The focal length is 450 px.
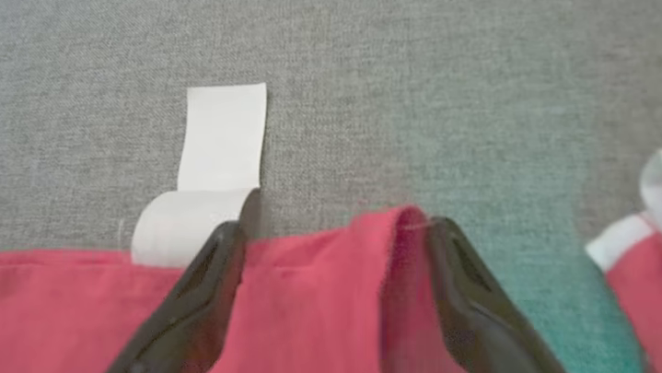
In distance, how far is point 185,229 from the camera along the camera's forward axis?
11.2 centimetres

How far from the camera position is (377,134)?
125mm

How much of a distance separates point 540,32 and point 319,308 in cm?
9.6

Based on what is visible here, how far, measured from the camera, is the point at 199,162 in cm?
13.3

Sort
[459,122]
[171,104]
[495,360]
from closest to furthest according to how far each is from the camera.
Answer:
[495,360] < [459,122] < [171,104]

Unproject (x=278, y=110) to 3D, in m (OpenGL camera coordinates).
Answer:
(-0.016, 0.022, -0.134)

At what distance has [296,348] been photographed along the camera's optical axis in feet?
0.35

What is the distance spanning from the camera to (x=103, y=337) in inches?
4.41

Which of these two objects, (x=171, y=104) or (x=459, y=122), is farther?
(x=171, y=104)

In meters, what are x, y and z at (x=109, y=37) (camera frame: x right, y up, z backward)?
(-0.080, 0.054, -0.164)

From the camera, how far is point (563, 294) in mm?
102

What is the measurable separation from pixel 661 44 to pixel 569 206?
0.05 meters

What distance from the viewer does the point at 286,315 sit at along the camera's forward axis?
109 mm

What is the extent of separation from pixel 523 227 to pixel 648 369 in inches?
1.51

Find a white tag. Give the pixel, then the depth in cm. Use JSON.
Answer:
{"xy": [217, 152], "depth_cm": 13.3}

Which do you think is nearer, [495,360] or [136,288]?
[495,360]

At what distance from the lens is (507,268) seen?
0.11 m

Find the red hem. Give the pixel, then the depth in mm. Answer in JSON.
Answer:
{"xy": [309, 343], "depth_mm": 105}

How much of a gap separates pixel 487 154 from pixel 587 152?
0.02 m
